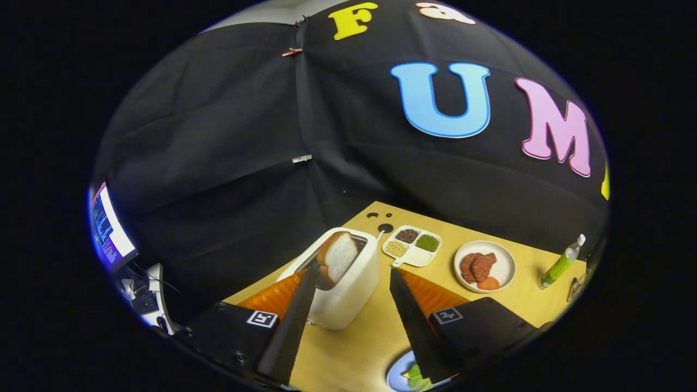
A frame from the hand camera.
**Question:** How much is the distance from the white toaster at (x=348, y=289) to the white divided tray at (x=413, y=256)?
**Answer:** The distance separating the white toaster at (x=348, y=289) and the white divided tray at (x=413, y=256) is roughly 28.6 centimetres.

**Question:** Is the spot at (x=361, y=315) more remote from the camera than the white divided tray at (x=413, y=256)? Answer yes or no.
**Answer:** No.

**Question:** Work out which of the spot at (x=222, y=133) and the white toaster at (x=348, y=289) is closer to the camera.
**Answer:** Depth-wise, of the spot at (x=222, y=133) and the white toaster at (x=348, y=289), the nearer is the white toaster at (x=348, y=289).

